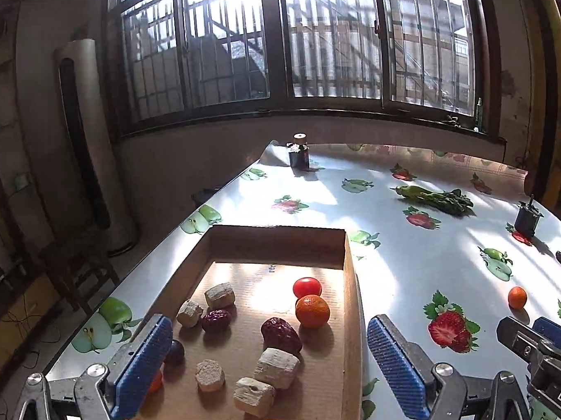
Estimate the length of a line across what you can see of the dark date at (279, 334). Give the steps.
Actual size ≈ 4.0 cm
Opposite edges: (260, 328), (301, 341)
Size in pixels = √((301 − 260)² + (341 − 328)²) = 43 px
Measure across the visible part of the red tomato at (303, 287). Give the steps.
Actual size ≈ 3.2 cm
Opposite edges: (293, 289), (321, 285)
Size in pixels = √((321 − 293)² + (289 − 285)²) = 28 px
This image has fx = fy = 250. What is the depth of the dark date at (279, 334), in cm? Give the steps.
Distance = focal length × actual size / size in pixels = 250 × 4.0 / 43 = 23.3 cm
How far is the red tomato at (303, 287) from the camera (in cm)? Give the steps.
Distance = focal length × actual size / size in pixels = 250 × 3.2 / 28 = 28.6 cm
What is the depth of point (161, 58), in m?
1.380
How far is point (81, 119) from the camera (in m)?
1.198
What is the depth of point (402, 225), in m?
0.412
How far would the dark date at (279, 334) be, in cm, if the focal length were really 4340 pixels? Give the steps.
Distance = focal length × actual size / size in pixels = 4340 × 4.0 / 43 = 403.7 cm
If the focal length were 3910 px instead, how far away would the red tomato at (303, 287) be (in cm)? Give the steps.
Distance = focal length × actual size / size in pixels = 3910 × 3.2 / 28 = 446.9 cm
